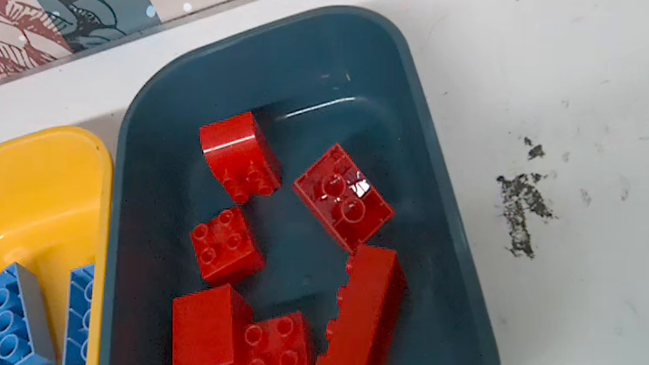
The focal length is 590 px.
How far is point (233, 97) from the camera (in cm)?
36.3
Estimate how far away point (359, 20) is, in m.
0.321
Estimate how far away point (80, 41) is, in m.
0.519
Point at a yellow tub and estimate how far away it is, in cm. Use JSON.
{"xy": [19, 203], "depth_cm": 38.1}
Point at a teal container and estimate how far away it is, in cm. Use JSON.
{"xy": [323, 75], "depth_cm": 35.8}
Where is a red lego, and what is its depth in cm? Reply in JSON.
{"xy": [334, 188], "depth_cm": 32.1}
